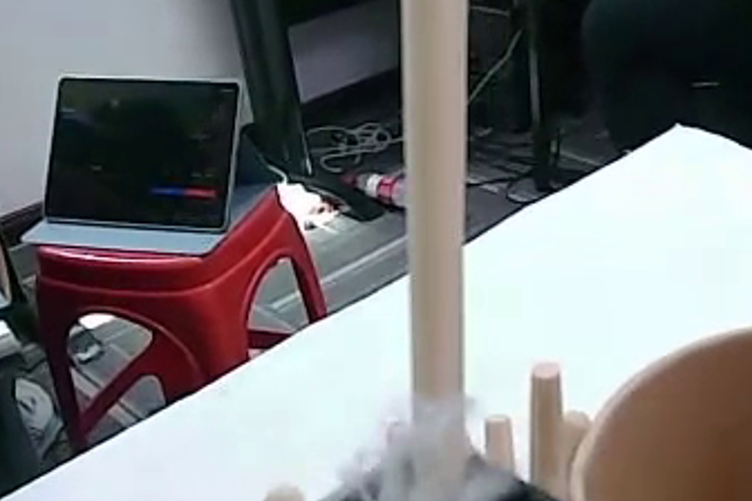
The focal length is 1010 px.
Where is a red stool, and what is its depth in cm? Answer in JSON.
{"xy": [191, 305], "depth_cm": 124.9}
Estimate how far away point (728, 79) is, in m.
1.795
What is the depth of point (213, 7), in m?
2.446
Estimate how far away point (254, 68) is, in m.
2.423
